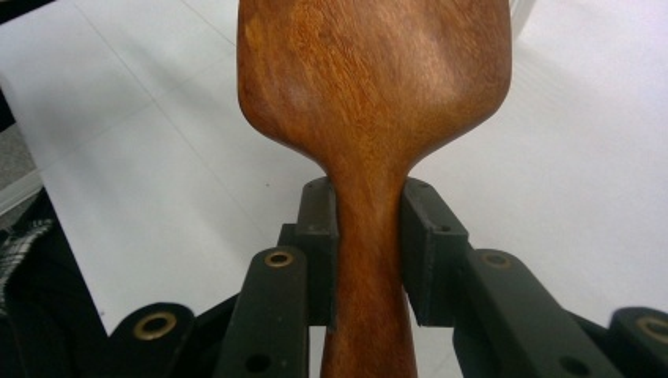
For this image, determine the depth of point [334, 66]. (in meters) 0.080 m
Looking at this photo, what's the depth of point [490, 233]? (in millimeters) 212 mm
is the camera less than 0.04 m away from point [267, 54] no
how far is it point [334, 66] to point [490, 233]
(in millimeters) 173 mm
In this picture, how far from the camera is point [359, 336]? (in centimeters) 8.2 cm
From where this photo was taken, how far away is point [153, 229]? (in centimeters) 24.1 cm
